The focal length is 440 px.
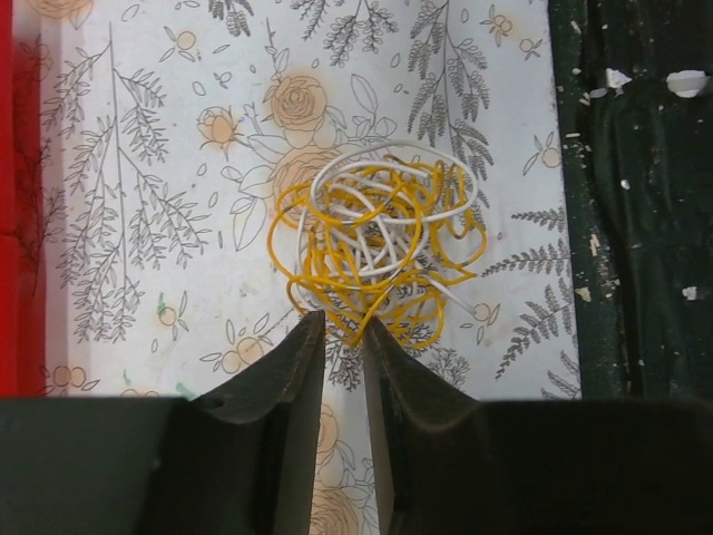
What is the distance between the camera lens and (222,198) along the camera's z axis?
201 millimetres

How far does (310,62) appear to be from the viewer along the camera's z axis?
201 millimetres

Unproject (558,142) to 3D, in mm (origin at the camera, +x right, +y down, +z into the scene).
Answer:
(91, -56, 188)

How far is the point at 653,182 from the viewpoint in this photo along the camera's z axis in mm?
186

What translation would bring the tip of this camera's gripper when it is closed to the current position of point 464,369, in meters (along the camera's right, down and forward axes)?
(0.050, 0.023, 0.034)

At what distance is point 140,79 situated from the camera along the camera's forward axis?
0.209 metres

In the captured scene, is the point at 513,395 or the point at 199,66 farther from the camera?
the point at 199,66

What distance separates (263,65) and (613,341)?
200 millimetres

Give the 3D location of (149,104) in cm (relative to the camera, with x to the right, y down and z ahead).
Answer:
(-9.5, -8.0, 20.8)

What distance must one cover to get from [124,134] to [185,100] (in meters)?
0.034

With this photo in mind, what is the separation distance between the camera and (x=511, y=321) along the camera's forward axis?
183mm

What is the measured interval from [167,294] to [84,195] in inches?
2.56

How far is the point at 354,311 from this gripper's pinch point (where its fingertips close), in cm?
3.6

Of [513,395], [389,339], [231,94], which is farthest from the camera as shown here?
[231,94]

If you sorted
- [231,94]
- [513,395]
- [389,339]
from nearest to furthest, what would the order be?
[389,339] < [513,395] < [231,94]

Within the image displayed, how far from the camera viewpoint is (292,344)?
0.359 feet

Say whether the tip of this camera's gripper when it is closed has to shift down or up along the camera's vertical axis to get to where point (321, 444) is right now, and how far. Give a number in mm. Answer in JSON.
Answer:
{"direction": "down", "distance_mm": 56}

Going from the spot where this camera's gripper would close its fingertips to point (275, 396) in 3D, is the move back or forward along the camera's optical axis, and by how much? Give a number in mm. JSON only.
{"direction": "back", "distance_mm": 71}

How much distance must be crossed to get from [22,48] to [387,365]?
24.9cm

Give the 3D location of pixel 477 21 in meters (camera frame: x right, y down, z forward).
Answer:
(0.058, -0.112, 0.195)

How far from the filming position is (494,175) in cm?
18.9

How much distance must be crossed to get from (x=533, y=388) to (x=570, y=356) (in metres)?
0.021

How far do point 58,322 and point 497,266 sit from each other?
0.666ft

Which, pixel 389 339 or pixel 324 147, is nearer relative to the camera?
pixel 389 339

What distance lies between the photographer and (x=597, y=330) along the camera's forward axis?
0.186 meters

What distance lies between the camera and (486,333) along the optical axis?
0.604 feet
